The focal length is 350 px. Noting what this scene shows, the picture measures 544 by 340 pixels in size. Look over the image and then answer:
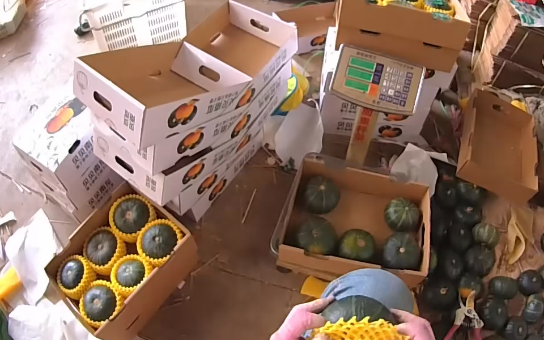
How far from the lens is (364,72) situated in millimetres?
834

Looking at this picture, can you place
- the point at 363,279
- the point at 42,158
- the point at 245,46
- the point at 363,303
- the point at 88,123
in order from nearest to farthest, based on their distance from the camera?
the point at 363,303 → the point at 363,279 → the point at 42,158 → the point at 88,123 → the point at 245,46

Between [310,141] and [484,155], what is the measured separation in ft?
1.81

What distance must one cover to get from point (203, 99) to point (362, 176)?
1.447 ft

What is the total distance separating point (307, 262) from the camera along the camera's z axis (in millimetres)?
745

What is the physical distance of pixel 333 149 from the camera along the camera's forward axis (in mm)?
1205

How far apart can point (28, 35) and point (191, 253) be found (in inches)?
74.45

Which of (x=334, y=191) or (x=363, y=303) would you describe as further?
(x=334, y=191)

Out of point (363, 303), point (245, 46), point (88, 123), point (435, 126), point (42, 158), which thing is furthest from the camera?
point (435, 126)

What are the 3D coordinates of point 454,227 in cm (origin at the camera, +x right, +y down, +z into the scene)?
(51.6, 17.1, 88.4)

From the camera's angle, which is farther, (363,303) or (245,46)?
(245,46)

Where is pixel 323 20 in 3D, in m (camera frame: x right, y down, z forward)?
(0.233, -0.704, 1.523)

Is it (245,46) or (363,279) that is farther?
(245,46)

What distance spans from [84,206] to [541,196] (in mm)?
1485

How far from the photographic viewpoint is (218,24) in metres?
1.00

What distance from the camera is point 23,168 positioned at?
3.199ft

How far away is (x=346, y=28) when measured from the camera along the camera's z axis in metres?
0.81

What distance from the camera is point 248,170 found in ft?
3.54

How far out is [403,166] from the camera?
3.128ft

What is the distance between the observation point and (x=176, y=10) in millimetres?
1297

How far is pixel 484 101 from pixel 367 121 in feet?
1.52

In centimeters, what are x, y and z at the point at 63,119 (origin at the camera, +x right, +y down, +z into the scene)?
(-59.3, -13.1, 84.5)

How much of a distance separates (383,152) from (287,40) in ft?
1.58
